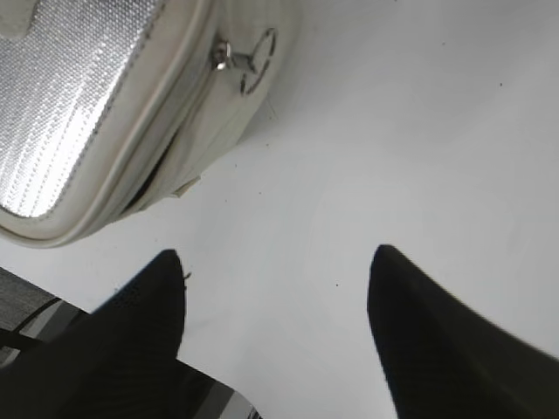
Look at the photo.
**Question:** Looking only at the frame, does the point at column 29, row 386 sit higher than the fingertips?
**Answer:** no

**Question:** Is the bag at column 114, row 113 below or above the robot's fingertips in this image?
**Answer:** above

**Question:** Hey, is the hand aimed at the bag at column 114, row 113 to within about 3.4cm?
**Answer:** no

